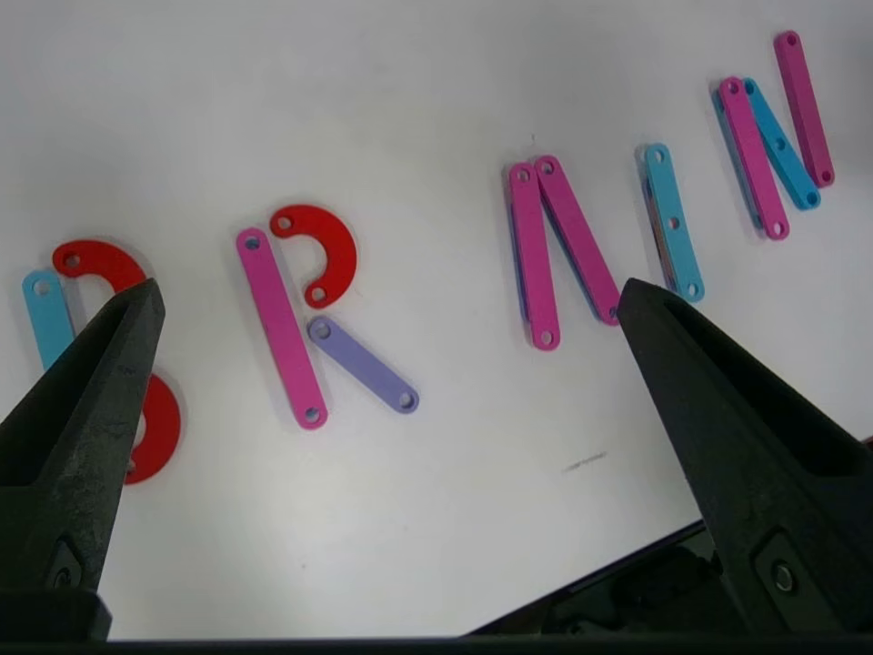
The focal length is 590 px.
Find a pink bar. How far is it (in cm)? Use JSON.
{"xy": [268, 289], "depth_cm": 36.5}
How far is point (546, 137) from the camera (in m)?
0.423
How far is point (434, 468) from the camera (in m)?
0.391
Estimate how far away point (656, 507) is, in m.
0.421
